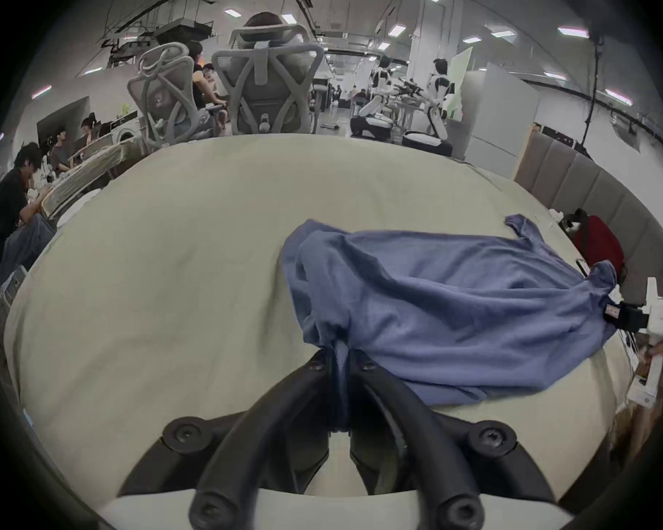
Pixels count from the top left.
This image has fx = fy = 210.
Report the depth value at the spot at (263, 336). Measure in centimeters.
17.0cm.
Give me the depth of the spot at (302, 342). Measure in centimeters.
17.1cm.
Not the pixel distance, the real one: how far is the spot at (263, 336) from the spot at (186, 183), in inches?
17.2in.
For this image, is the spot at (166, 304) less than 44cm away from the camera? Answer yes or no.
Yes.
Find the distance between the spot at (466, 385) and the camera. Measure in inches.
5.1in.
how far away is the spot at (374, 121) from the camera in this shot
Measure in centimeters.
287.7cm.
